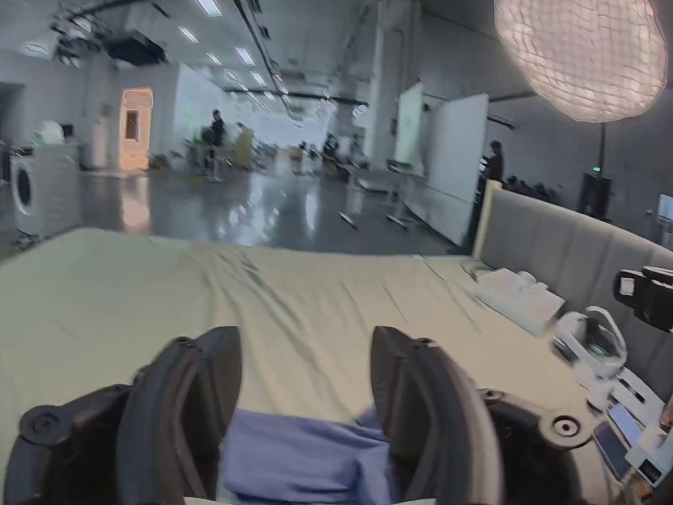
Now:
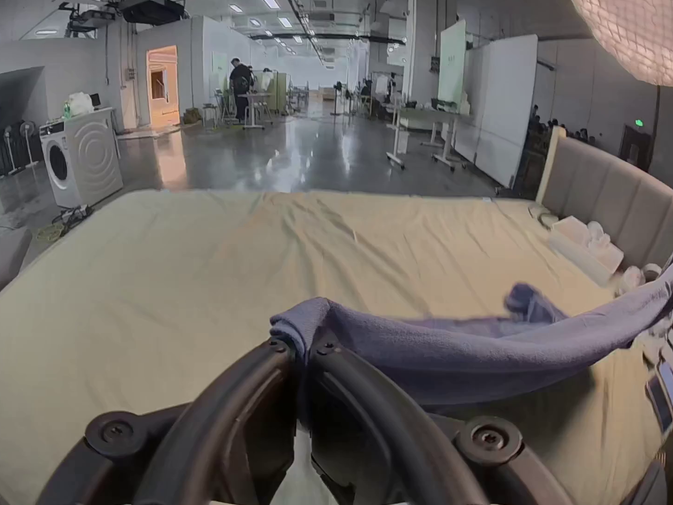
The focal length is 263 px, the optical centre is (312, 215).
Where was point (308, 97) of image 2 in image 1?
[276, 154]
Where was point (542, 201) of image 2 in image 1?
[480, 255]
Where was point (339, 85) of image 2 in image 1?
[303, 144]
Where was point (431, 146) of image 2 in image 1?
[388, 207]
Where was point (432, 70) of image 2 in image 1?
[391, 132]
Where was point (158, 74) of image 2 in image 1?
[133, 114]
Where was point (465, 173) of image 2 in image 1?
[418, 233]
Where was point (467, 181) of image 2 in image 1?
[419, 240]
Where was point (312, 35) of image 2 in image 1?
[284, 93]
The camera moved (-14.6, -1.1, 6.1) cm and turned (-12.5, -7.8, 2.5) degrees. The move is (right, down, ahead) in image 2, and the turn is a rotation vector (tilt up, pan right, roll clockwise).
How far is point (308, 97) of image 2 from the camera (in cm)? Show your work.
Same point in image 1: (276, 154)
Lens distortion: too large to triangulate
Depth ≈ 634.7 cm
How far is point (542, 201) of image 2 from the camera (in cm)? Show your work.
Same point in image 1: (480, 255)
Lens distortion: too large to triangulate
Depth ≈ 96.6 cm
